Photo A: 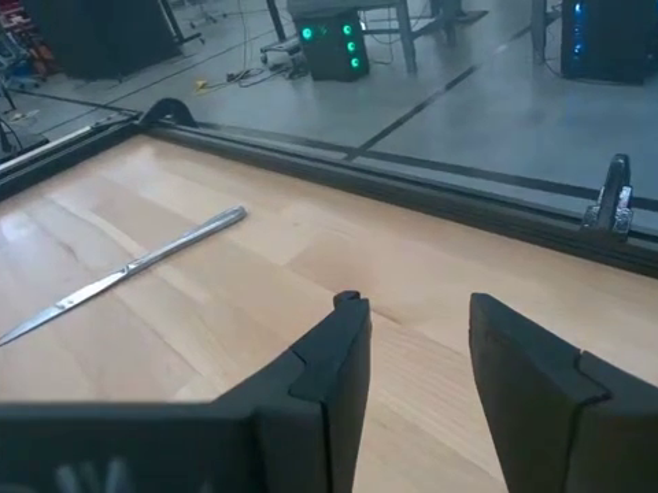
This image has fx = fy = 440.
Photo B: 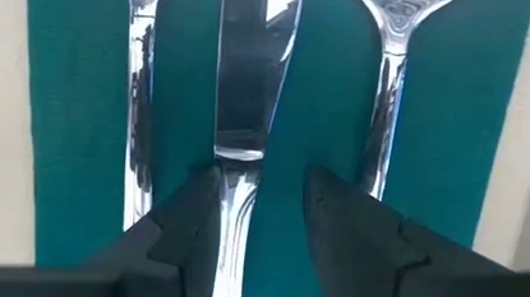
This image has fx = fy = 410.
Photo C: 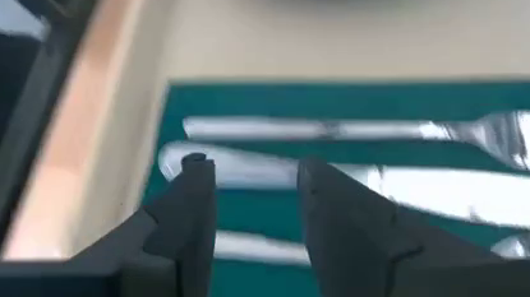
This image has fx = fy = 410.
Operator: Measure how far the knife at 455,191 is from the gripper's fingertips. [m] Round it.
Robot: 0.11 m
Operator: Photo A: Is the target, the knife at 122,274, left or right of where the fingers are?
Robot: left
